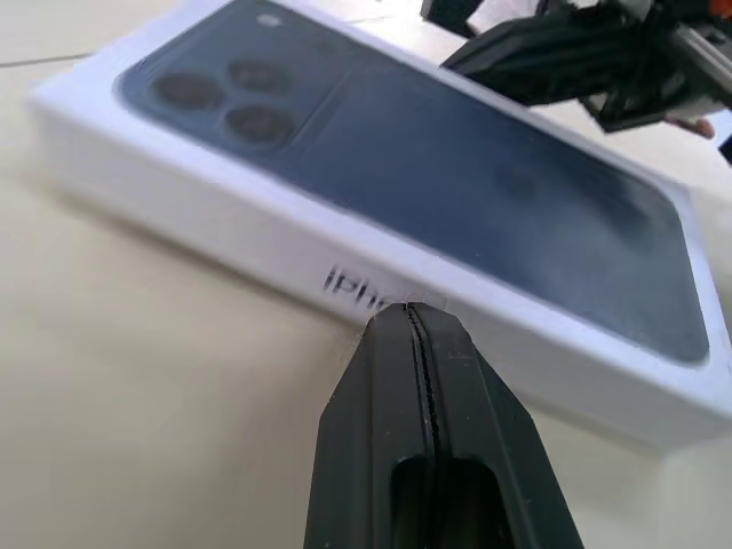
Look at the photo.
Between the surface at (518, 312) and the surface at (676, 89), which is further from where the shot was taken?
surface at (676, 89)
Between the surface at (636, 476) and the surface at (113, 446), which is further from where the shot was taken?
surface at (636, 476)
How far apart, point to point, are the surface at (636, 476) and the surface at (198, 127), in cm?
13
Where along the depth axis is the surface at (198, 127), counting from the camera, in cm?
10
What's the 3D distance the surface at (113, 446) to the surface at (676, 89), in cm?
20
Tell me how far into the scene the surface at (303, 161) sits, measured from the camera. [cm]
10
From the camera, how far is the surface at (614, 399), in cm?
10
